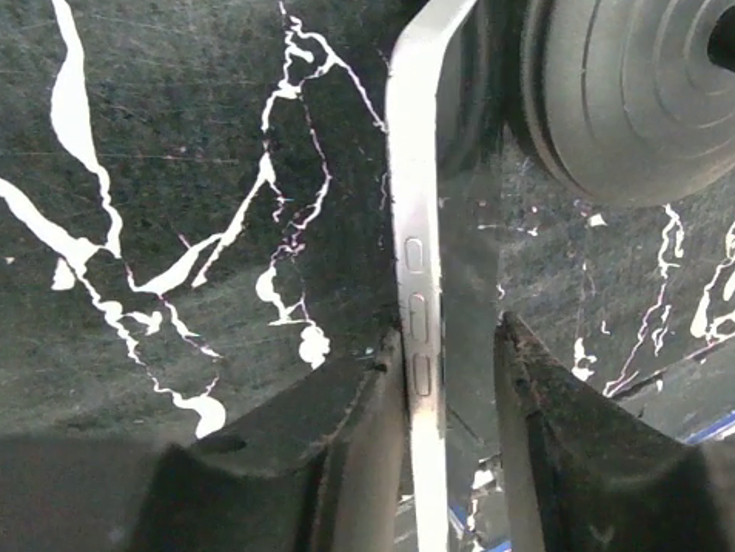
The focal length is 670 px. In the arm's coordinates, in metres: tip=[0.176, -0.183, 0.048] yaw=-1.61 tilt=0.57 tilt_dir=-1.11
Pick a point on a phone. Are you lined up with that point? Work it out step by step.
Phone: pixel (432, 454)
Spot straight below the gripper: (382, 238)
Offset right in the picture ≈ -0.013 m (measured in the arm's xy plane; from this camera angle, the point appears right of the landing spot)
Offset up in the picture ≈ -0.017 m
Picture right, in the arm's axes = (cos(yaw), sin(yaw)) = (cos(-1.61), sin(-1.61)) = (-0.039, -0.999)
Picture up, in the arm's axes = (-sin(yaw), cos(yaw)) = (0.999, -0.039)
Move = offset right × picture right + offset up × picture up = -0.013 × (-0.039, -0.999) + (-0.017) × (0.999, -0.039) = (-0.016, 0.014) m
Goal = tip + move = (0.176, -0.183) + (-0.016, 0.014) = (0.160, -0.169) m
Distance to move = √((-0.016)² + 0.014²) = 0.021 m
Lined up (within 0.02 m)? 0.021 ≥ 0.02, so no
